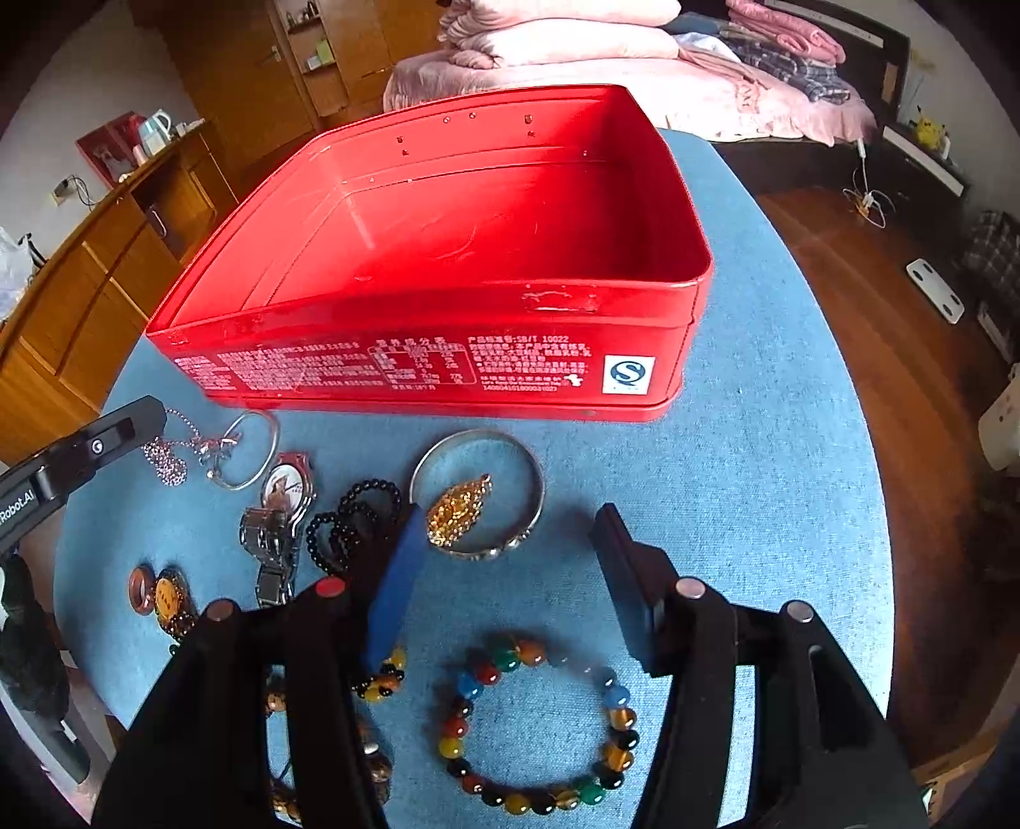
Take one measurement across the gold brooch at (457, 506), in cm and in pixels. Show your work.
Real size ≈ 1.6 cm
Opposite edges: (444, 492), (475, 524)
Size in the image = √((475 - 444)² + (524 - 492)²) = 45 px
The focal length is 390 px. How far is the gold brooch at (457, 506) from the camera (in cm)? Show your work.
Depth = focal length × real size / size in the image = 390 × 1.6 / 45 = 13.9 cm
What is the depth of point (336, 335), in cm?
11.7
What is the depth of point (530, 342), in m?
0.112
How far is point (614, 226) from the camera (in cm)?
20.5
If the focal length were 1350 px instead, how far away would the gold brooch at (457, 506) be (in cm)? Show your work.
Depth = focal length × real size / size in the image = 1350 × 1.6 / 45 = 48.0 cm
